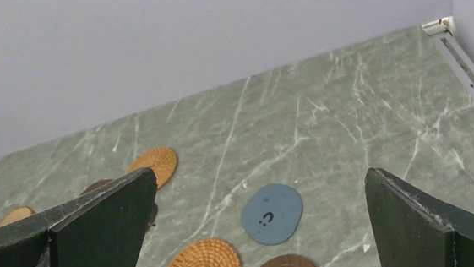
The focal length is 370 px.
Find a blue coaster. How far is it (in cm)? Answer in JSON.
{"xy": [273, 209], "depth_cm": 48.7}
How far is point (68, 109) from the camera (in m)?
0.738
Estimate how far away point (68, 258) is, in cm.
8.8
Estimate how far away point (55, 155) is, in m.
0.745
